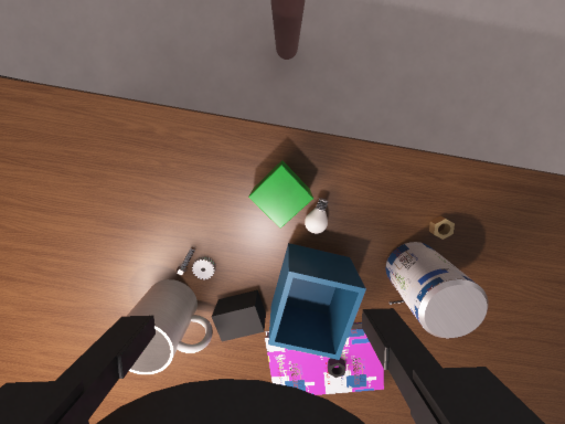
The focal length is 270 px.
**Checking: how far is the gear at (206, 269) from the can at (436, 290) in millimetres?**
290 mm

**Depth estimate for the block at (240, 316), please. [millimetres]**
378 mm

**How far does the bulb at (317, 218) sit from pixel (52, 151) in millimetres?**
356 mm

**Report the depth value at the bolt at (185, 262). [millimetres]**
390 mm

